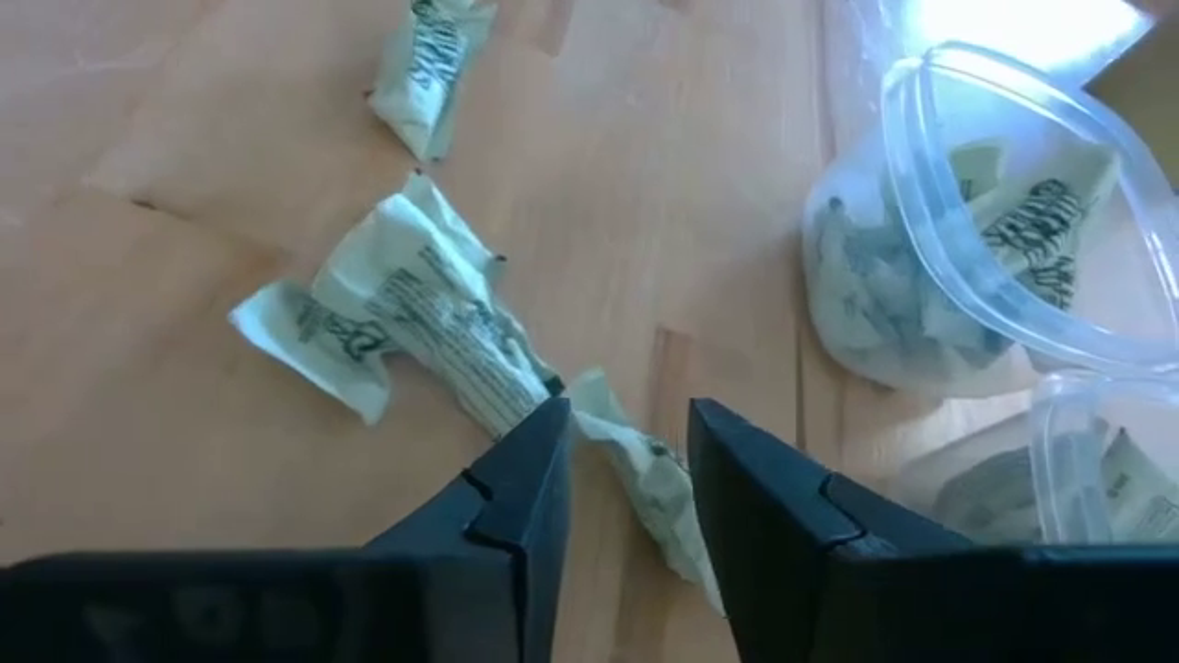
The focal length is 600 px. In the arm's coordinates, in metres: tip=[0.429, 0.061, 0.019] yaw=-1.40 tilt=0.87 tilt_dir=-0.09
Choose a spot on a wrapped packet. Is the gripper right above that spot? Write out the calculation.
Wrapped packet: at (634, 474)
Where the gripper would land: (599, 464)
Error right in the image ~ 0.007 m
Error up in the image ~ -0.002 m
Image right, in the arm's axes = (cos(yaw), sin(yaw)) = (cos(-1.40), sin(-1.40)) = (0.170, -0.985)
Image up, in the arm's axes = (-sin(yaw), cos(yaw)) = (0.985, 0.170)
Move = error right * image right + error up * image up = 0.007 * (0.170, -0.985) + (-0.002) * (0.985, 0.170) = (-0.001, -0.007) m
New position = tip + move = (0.429, 0.061) + (-0.001, -0.007) = (0.428, 0.054) m
Distance to move = sqrt((-0.001)**2 + (-0.007)**2) = 0.007 m
Lined up (within 0.02 m)? 0.007 < 0.02, so yes
